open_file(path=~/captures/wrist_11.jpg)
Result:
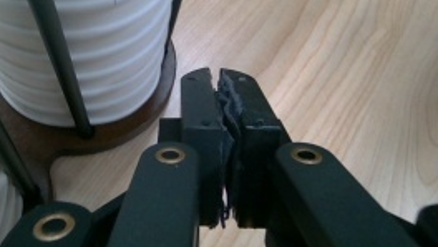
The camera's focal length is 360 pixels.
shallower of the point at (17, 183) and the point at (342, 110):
the point at (17, 183)
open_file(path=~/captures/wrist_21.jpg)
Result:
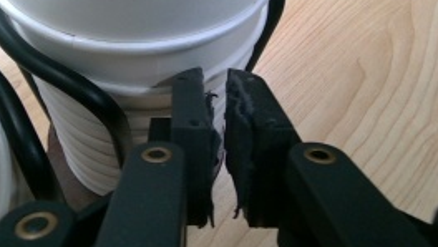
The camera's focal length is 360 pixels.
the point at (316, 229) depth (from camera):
6.5 cm
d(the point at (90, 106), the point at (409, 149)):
23.6 cm
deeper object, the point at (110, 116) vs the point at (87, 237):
the point at (110, 116)
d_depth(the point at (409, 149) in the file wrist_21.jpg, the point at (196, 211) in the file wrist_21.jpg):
18.2 cm
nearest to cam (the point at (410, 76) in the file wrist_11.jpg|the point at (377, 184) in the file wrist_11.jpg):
the point at (377, 184) in the file wrist_11.jpg
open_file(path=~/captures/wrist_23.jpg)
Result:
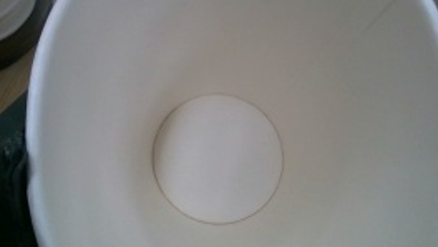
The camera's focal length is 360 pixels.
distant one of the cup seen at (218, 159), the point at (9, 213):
the cup seen at (218, 159)
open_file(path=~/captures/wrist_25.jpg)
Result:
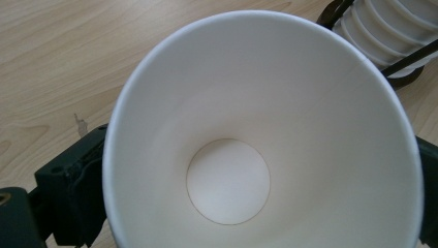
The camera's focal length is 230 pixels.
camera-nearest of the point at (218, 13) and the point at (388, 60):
the point at (388, 60)
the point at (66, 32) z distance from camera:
18.9 cm
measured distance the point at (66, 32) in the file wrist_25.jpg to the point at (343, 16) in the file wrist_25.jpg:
23.6 cm
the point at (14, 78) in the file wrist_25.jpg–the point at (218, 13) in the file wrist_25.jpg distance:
17.8 cm
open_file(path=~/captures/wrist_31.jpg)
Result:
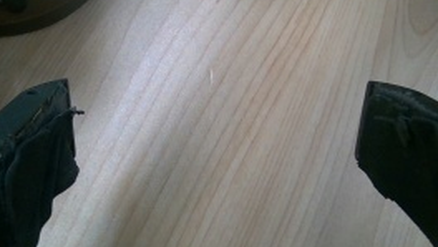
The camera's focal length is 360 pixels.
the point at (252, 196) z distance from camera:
15.4 cm
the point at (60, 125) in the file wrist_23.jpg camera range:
7.2 cm
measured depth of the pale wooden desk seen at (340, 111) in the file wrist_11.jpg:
23.0 cm
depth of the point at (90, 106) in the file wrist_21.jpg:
9.2 cm
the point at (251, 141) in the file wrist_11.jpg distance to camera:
8.2 cm
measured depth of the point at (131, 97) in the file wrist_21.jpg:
9.7 cm
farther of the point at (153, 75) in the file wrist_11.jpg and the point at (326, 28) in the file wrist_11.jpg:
the point at (326, 28) in the file wrist_11.jpg
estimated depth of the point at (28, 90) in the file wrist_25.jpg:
16.9 cm
